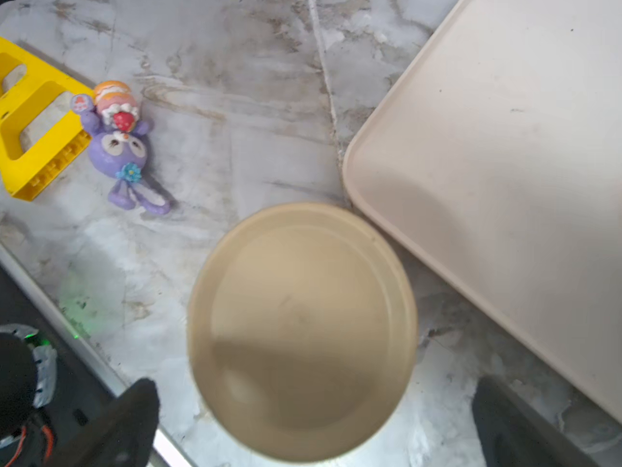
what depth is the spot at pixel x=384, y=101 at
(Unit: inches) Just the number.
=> 9
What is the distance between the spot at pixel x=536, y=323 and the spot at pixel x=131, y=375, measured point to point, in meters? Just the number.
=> 0.27
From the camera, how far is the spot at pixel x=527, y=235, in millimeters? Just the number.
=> 209
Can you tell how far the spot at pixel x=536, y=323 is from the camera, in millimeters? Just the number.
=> 203
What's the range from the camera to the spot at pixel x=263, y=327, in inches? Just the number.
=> 4
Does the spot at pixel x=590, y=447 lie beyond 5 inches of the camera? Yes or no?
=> yes
